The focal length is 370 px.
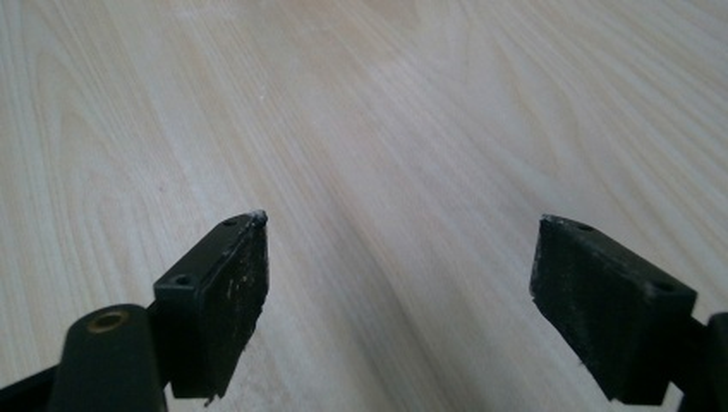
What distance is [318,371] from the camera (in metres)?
0.14

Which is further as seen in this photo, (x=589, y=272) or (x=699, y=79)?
(x=699, y=79)

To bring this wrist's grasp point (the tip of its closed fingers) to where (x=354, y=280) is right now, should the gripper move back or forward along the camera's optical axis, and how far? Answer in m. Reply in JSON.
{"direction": "forward", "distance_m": 0.035}

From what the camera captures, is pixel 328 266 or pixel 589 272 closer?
pixel 589 272

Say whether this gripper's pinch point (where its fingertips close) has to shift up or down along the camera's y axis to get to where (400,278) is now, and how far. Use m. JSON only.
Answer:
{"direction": "down", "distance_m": 0.022}

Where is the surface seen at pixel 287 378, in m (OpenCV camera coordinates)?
(-0.028, 0.064, 0.139)

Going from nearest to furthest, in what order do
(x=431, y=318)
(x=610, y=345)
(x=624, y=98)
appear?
(x=610, y=345)
(x=431, y=318)
(x=624, y=98)

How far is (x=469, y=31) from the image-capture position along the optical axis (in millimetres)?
177

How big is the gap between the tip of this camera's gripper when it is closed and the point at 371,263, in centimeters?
4.1

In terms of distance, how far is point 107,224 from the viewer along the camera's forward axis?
159 millimetres

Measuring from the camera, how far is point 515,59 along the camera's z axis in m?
0.17

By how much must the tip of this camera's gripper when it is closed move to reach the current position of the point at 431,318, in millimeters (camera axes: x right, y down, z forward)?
(17, 36, 29)

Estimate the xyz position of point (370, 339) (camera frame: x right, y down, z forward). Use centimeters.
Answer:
(0.3, 5.0, 14.1)

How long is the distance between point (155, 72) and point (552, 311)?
19.5 centimetres

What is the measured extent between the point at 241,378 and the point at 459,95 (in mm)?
148

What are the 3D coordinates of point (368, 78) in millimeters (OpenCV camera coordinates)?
(2, -59, 174)

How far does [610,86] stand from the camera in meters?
0.17

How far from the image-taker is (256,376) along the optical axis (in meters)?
0.14

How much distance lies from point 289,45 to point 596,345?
0.17 metres

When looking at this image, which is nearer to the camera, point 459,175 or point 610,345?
point 610,345

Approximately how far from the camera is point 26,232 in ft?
0.53

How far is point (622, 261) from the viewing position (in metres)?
0.07

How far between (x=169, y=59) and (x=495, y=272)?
7.13 inches

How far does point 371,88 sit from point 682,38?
0.14m

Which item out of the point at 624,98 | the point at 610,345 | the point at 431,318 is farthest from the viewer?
the point at 624,98

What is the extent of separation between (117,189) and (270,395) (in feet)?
0.36

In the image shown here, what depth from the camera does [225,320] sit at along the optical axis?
7.3cm
